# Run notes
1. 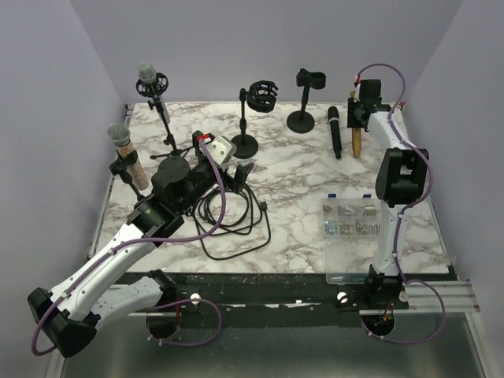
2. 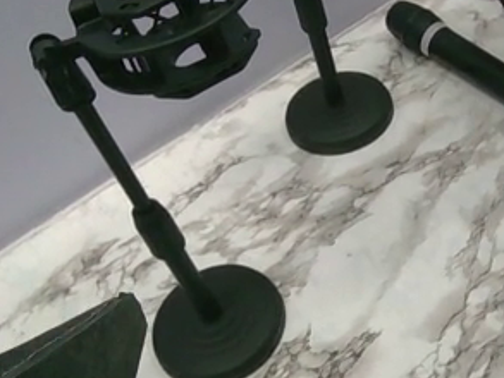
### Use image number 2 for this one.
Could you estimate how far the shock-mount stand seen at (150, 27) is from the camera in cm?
approx. 35.6 cm

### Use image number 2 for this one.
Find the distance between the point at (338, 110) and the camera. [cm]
approx. 67.3 cm

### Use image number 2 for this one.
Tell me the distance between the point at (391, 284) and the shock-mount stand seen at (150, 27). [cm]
approx. 29.0 cm

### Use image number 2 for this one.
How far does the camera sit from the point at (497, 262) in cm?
approx. 51.9 cm

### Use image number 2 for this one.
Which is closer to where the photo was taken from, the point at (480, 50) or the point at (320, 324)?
the point at (320, 324)

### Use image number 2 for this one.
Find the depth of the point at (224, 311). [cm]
approx. 54.8 cm

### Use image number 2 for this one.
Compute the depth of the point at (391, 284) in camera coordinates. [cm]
approx. 53.7 cm

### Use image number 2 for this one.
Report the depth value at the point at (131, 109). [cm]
approx. 71.2 cm

